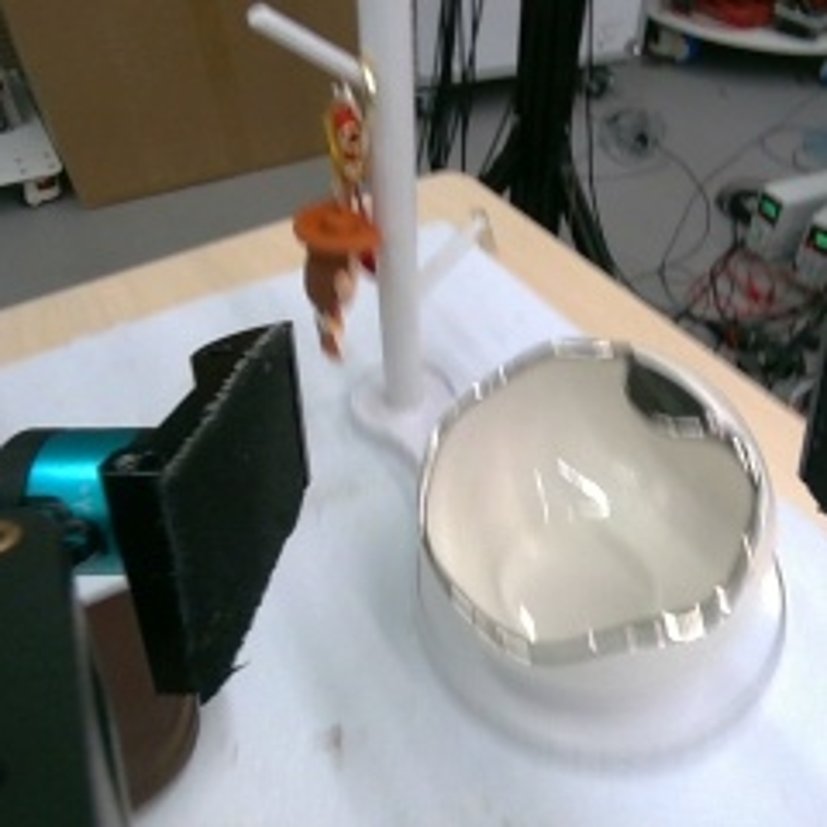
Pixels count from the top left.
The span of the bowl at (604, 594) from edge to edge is 11.9 centimeters.
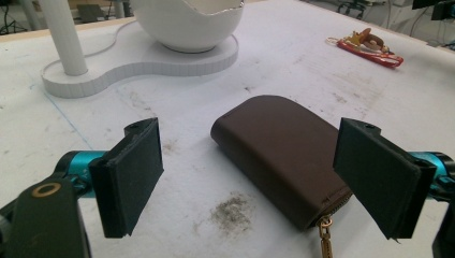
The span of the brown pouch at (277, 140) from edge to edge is 10.8 centimeters.
